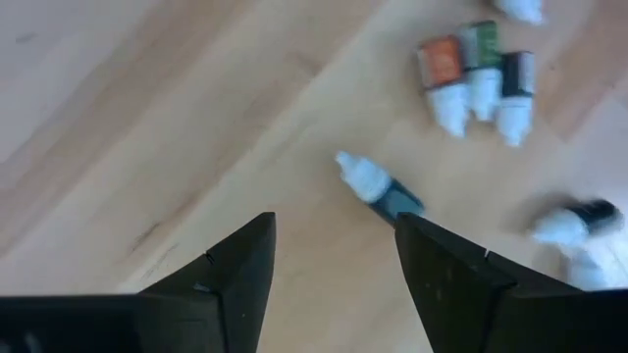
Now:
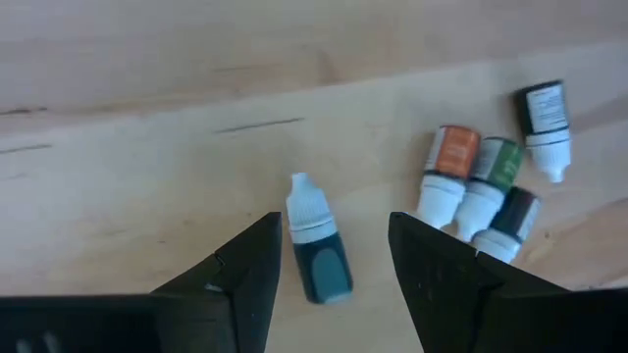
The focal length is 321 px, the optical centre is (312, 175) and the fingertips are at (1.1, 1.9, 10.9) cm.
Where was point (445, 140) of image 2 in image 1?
[429, 60]
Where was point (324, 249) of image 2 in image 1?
[389, 194]
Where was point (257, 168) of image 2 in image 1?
[309, 169]
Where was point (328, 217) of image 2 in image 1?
[379, 172]
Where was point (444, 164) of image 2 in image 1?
[437, 78]
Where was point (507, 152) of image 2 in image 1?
[483, 33]
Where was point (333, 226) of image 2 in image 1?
[385, 176]
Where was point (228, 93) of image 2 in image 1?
[254, 130]
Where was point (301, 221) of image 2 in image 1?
[363, 187]
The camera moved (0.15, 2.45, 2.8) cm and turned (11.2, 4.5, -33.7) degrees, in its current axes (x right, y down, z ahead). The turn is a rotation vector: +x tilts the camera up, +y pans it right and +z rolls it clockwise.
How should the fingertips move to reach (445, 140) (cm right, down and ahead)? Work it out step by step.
In image 1: (429, 60)
Lens distortion: small
With the camera's turn undone = (429, 60) rotated by (-11.2, -4.5, 33.7) degrees = (424, 197)
Disparity in y = 197 − 140 = 57 px
Pixels from centre = 197 − 175 = 22 px
Depth = (focal length × move down − pixels from centre × move ahead) ÷ disparity = (321 × 2.45 − 22 × 2.8) ÷ 57 = (786.45 − 61.6) ÷ 57 = 724.85 ÷ 57 = 12.7 cm
Right of the camera = (x − centre x) × depth ÷ focal length = (445 − 312) × 12.7 ÷ 321 = 5.3 cm
Down from the camera = (y − centre y) × depth ÷ focal length = (140 − 175) × 12.7 ÷ 321 = -1.4 cm
Offset = (right, down, depth) − fingertips = (5.3, -1.4, 12.7) − (1.1, 1.9, 10.9) = (4.2, -3.3, 1.8) cm
Between the fingers? no
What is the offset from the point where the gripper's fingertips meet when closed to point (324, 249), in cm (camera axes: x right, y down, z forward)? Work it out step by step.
In image 1: (389, 194)
Lens distortion: small
With the camera's turn undone = (389, 194) rotated by (-11.2, -4.5, 33.7) degrees = (324, 288)
Disparity in y = 288 − 249 = 39 px
Pixels from centre = 288 − 175 = 113 px
Depth = (focal length × move down − pixels from centre × move ahead) ÷ disparity = (321 × 2.45 − 113 × 2.8) ÷ 39 = (786.45 − 316.4) ÷ 39 = 470.05 ÷ 39 = 12.1 cm
Right of the camera = (x − centre x) × depth ÷ focal length = (324 − 312) × 12.1 ÷ 321 = 0.5 cm
Down from the camera = (y − centre y) × depth ÷ focal length = (249 − 175) × 12.1 ÷ 321 = 2.8 cm
Offset = (right, down, depth) − fingertips = (0.5, 2.8, 12.1) − (1.1, 1.9, 10.9) = (-0.6, 0.9, 1.2) cm
Between the fingers? maybe
